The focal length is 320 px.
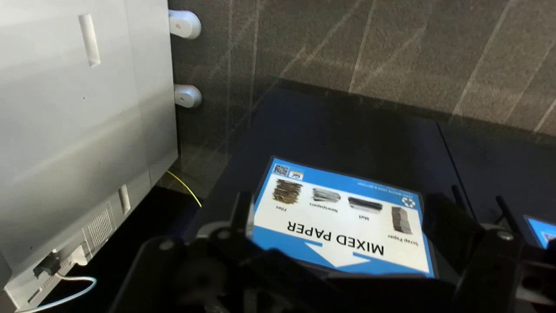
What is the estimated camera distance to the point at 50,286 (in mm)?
711

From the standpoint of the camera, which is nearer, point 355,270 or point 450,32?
point 355,270

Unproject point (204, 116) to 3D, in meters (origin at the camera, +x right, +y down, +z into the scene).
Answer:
(-0.264, -0.145, 1.122)

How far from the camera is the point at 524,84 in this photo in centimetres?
85.5

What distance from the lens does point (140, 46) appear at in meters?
0.834

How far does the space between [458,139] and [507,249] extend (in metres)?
0.786

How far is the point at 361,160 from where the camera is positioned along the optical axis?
658mm

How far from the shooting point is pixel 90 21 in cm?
65.5

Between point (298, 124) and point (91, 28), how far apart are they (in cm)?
48.3

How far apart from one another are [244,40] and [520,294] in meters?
0.943

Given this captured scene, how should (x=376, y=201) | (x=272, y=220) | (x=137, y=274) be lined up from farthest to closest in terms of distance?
(x=376, y=201)
(x=272, y=220)
(x=137, y=274)

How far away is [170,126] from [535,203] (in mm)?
1008

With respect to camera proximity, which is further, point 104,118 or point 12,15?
point 104,118

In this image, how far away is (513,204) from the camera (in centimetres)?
60.7

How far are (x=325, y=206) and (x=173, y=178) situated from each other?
927mm

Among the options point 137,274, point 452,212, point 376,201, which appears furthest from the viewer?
point 376,201

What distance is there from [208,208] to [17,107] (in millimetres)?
377

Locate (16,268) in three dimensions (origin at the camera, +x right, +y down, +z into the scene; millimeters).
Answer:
(-509, 213, 619)

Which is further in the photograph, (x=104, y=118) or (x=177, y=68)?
(x=177, y=68)

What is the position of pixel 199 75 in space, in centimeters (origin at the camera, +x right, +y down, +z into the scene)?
(-26.2, -27.0, 104.1)

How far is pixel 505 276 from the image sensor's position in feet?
0.284

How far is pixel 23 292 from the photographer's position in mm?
645

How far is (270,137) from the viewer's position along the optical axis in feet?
2.234
